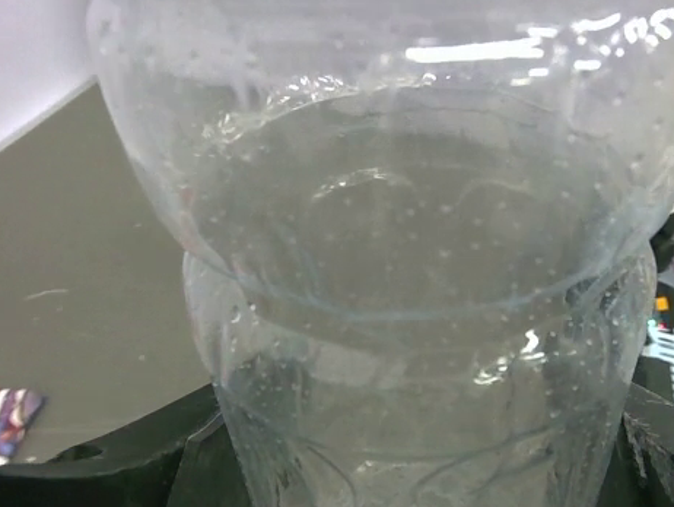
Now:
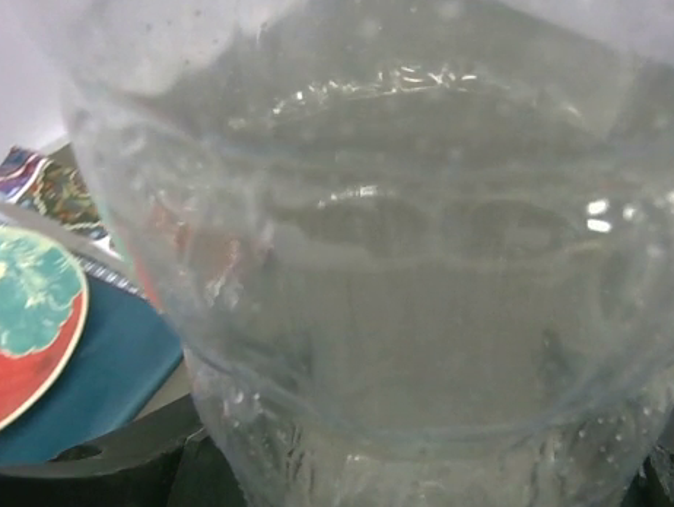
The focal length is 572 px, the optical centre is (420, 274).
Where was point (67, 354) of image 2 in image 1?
out of view
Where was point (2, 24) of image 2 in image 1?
out of view
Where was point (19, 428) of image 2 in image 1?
out of view
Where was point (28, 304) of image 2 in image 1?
out of view
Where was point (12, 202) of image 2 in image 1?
out of view
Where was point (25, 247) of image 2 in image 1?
out of view
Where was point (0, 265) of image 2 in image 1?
out of view
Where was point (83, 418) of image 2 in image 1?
out of view
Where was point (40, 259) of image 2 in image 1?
out of view
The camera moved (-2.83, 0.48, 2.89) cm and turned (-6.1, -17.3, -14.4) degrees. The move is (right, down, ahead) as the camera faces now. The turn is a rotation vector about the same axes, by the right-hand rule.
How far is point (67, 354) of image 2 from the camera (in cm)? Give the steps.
Same point in image 1: out of view, so can't triangulate
Depth by eye ~ 42.8 cm
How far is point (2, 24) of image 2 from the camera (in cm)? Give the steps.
Same point in image 1: out of view, so can't triangulate
Depth by eye ~ 53.2 cm
